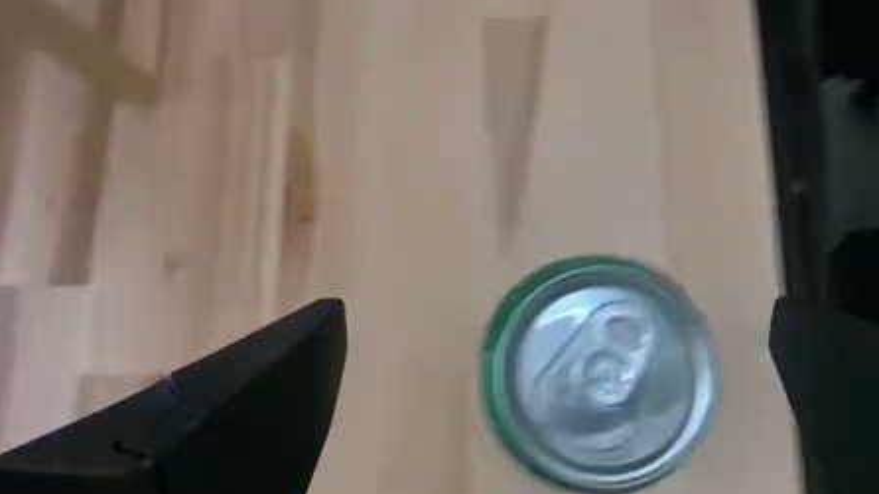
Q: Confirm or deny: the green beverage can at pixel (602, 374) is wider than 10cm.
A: no
